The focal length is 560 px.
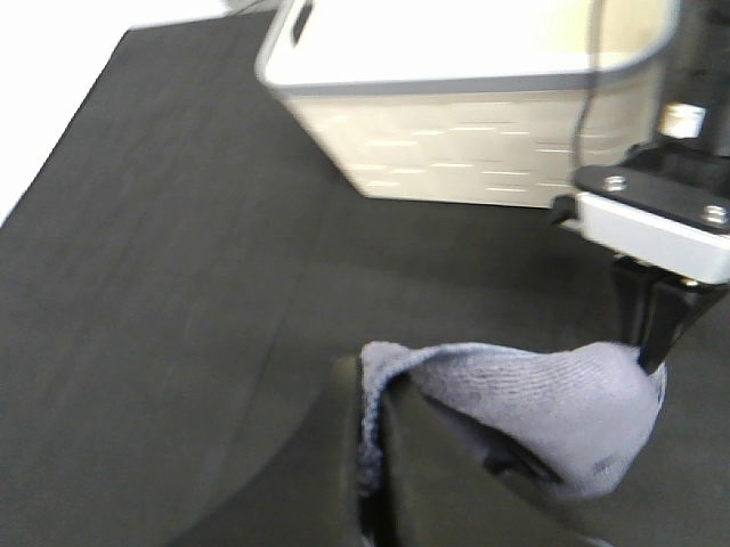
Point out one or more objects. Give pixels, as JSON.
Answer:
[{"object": "towel", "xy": [525, 400]}]

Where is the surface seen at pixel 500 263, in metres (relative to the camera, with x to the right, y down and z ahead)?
(0.141, 0.016, 0.579)

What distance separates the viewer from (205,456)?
0.590 m

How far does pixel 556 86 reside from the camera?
1.377ft

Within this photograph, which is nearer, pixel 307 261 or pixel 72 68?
pixel 307 261

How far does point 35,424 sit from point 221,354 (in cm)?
25.8

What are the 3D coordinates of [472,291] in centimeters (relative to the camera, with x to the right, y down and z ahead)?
(11.3, 4.4, 57.6)

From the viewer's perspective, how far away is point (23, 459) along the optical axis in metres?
0.673

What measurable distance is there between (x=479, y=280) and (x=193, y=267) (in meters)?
0.375

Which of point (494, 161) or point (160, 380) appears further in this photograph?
point (160, 380)

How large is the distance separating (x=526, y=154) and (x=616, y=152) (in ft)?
0.243

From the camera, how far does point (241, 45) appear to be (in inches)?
37.56

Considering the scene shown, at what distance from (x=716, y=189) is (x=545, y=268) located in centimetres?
27.9

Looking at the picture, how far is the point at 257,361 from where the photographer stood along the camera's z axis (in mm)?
627

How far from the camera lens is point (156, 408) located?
2.109 ft

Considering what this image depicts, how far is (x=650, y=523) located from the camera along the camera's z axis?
0.429 meters

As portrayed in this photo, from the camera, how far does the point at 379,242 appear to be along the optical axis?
0.649 meters

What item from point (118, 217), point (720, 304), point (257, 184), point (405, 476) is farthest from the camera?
point (118, 217)
